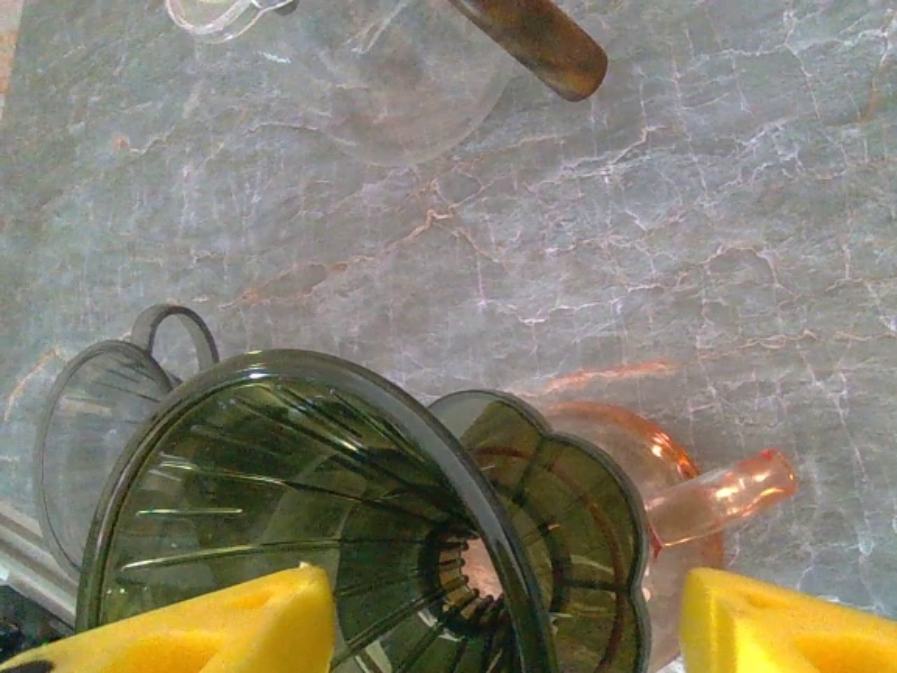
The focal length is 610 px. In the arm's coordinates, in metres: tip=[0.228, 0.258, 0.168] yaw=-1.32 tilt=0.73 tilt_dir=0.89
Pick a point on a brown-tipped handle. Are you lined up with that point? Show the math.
Brown-tipped handle: pixel (531, 30)
Going straight down, the gripper lands at: (700, 503)
Error right in the image ≈ -0.035 m
Error up in the image ≈ 0.161 m
Image right, in the arm's axes = (cos(yaw), sin(yaw)) = (cos(-1.32), sin(-1.32)) = (0.248, -0.969)
Image up, in the arm's axes = (-sin(yaw), cos(yaw)) = (0.969, 0.248)
Move = error right * image right + error up * image up = -0.035 * (0.248, -0.969) + 0.161 * (0.969, 0.248) = (0.147, 0.074) m
Target = tip + move = (0.228, 0.258) + (0.147, 0.074) = (0.375, 0.332) m
Length of the move = sqrt(0.147^2 + 0.074^2) = 0.165 m
Lined up (within 0.02 m)? 0.165 >= 0.02, so no
